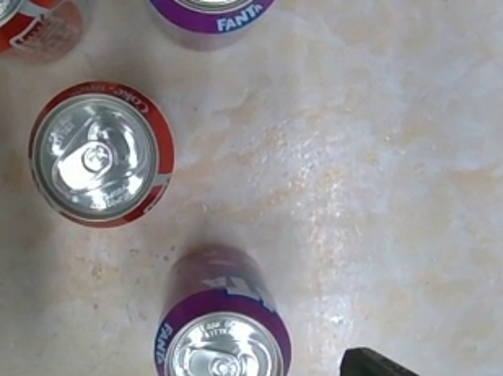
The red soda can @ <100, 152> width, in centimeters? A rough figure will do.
6 centimeters, roughly.
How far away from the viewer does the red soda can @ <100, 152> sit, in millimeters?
Somewhere near 270 millimeters.
